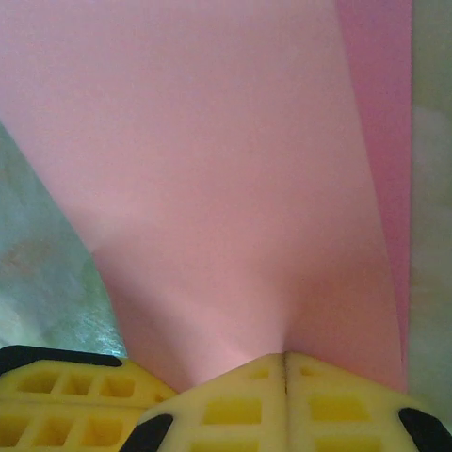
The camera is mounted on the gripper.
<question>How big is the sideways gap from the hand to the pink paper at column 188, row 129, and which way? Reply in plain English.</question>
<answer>For the pink paper at column 188, row 129: 0.9 in left.</answer>
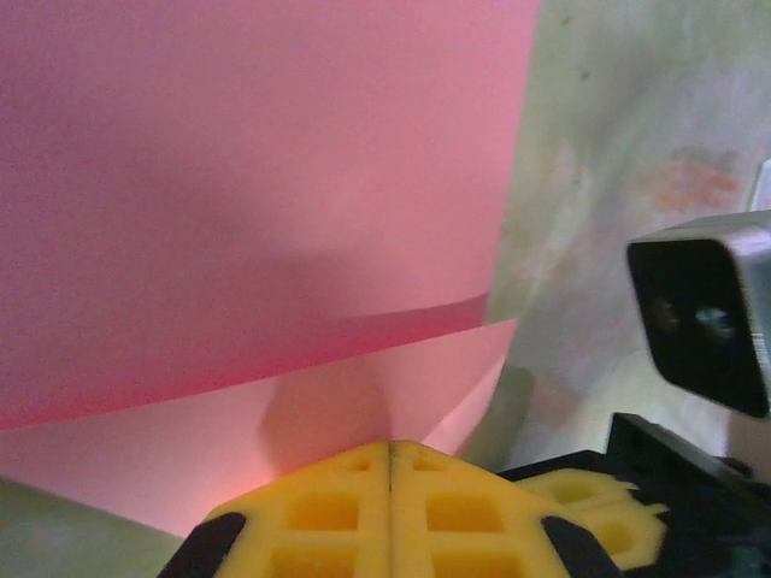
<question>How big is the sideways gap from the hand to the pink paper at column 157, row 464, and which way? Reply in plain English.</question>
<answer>For the pink paper at column 157, row 464: 1.3 in left.</answer>
